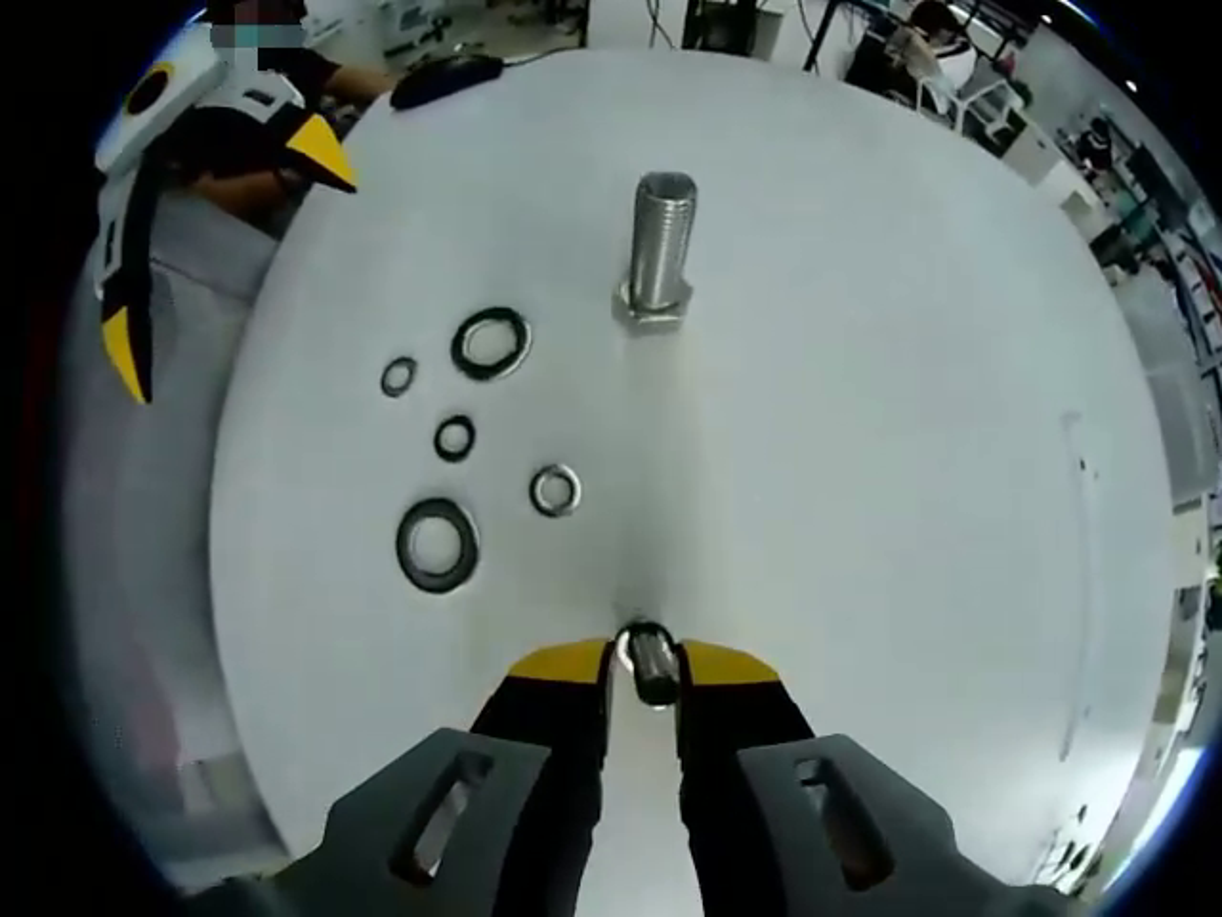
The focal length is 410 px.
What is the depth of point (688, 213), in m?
0.104
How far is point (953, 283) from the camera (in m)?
0.184
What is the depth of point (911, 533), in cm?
14.5
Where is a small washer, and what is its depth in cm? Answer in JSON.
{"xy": [558, 472], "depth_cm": 14.7}
